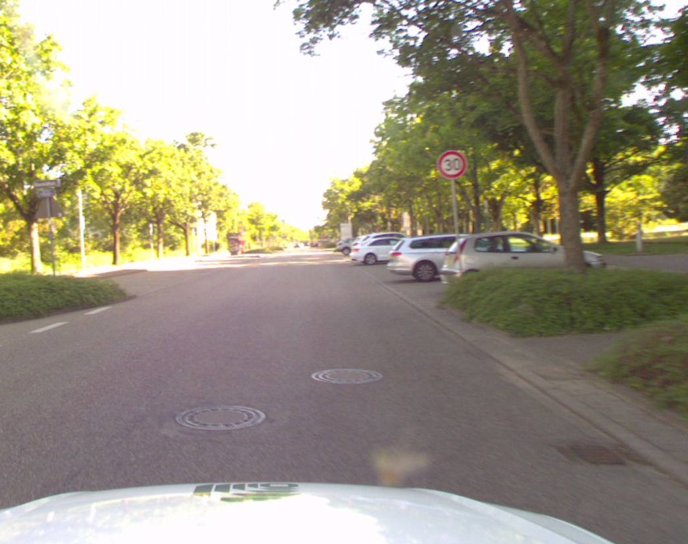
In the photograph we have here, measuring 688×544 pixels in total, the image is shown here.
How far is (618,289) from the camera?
33.7ft

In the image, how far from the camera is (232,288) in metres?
21.0

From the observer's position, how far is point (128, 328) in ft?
37.7

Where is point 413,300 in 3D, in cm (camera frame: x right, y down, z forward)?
(143, 62, 1540)

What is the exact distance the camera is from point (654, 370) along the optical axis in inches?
241

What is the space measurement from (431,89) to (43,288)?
33.8 feet

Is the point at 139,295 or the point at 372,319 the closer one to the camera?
the point at 372,319

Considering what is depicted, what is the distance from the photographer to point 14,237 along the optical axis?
33.8m

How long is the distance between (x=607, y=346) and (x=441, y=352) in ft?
7.86

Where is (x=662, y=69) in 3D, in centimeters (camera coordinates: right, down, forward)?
(604, -395, 1365)

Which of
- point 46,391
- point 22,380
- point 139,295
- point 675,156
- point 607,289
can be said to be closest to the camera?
point 46,391

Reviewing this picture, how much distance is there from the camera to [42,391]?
21.4 feet

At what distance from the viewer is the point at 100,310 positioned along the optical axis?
1498 cm

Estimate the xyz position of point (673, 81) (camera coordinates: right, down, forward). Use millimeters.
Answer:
(6401, -3812, 14060)

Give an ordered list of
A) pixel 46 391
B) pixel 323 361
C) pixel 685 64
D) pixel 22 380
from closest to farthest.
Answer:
pixel 46 391 → pixel 22 380 → pixel 323 361 → pixel 685 64

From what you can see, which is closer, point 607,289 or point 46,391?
point 46,391

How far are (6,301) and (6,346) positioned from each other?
4.82m

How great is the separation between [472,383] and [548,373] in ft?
2.93

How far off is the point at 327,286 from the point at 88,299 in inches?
295

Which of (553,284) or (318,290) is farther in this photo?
(318,290)

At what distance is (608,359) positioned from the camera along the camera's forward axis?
22.2 feet

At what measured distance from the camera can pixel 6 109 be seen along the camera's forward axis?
58.1 feet

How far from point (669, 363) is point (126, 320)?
995 centimetres
